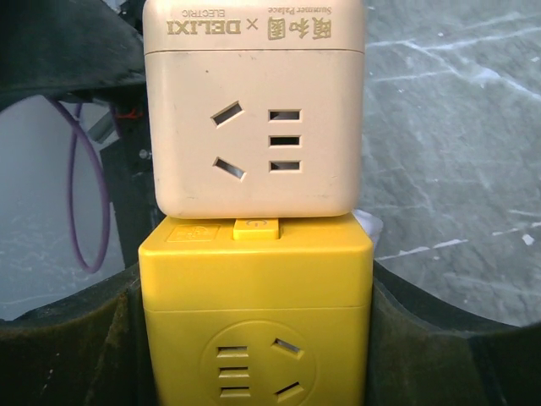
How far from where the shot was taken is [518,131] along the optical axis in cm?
25.2

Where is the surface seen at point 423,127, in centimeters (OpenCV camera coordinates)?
(11.8, -5.9, 28.1)

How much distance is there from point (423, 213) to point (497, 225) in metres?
0.05

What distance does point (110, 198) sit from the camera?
1.424 ft

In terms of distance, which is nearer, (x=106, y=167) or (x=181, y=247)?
(x=181, y=247)

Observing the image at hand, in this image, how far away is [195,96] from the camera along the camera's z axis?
8.9 centimetres

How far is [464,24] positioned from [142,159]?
330 mm

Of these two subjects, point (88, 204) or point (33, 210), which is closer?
point (88, 204)

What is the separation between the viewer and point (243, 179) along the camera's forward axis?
0.09 m

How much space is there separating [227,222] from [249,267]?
1.8 cm

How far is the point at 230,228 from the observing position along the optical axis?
0.319 feet

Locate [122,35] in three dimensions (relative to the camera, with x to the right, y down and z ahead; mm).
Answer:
(-61, -69, 153)

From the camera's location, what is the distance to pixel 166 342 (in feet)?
0.30

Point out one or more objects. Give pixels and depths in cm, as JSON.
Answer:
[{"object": "yellow cube", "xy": [256, 338], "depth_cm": 9.1}]

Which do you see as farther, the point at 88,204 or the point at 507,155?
the point at 88,204

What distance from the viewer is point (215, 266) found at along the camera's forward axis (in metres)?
0.09

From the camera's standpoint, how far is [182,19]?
0.09 m

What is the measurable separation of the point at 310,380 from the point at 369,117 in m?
0.25
